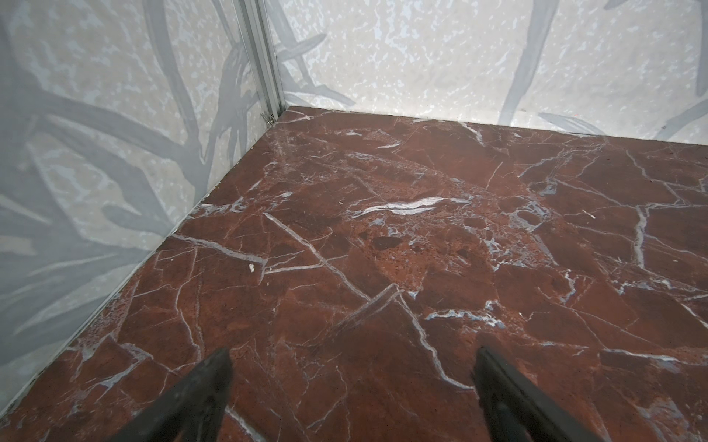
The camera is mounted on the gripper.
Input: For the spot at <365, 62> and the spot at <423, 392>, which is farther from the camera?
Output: The spot at <365, 62>.
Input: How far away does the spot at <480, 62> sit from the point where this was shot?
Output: 352 millimetres.
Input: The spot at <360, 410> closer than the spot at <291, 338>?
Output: Yes.
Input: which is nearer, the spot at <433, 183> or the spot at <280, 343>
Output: The spot at <280, 343>.
